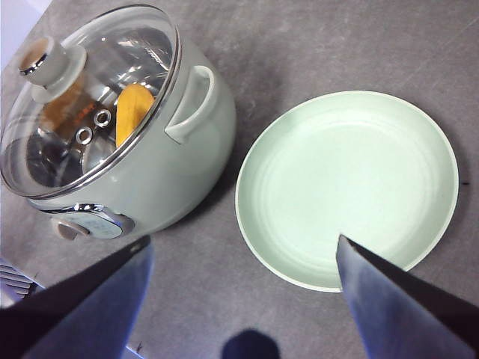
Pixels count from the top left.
**Is the pale green plate @ [355, 164] at a distance of at most 10 cm from the gripper's fingertips, in a straight line? True or false?**
False.

**From the lid @ [58, 137], is the gripper toward the left or right edge of the image?**
Right.

